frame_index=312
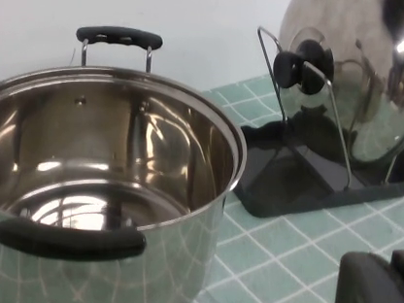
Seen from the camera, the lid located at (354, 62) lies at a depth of 558 mm.
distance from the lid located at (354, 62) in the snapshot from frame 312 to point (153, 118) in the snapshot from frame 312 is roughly 193 mm
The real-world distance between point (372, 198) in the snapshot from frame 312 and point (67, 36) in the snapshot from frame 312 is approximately 379 mm.
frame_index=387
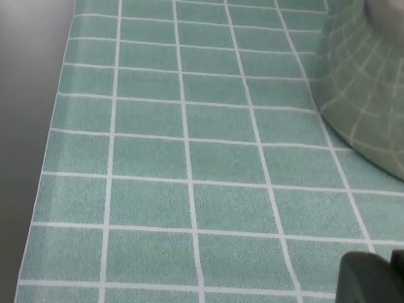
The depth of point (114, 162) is 366 mm.
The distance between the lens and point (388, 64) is 359 mm.
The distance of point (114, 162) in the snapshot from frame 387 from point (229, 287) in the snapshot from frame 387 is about 111 mm.
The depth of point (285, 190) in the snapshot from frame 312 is 656 mm.
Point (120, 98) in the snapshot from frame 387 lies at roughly 420 mm from the camera.
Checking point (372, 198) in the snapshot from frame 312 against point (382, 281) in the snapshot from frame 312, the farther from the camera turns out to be point (372, 198) in the snapshot from frame 312.
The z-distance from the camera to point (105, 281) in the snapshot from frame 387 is 295 mm.
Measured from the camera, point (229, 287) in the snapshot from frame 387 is 304 mm away.
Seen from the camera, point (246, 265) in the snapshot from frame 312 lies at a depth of 547 mm.
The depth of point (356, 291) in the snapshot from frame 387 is 100 mm.
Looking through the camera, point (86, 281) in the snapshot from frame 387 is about 293 mm away.
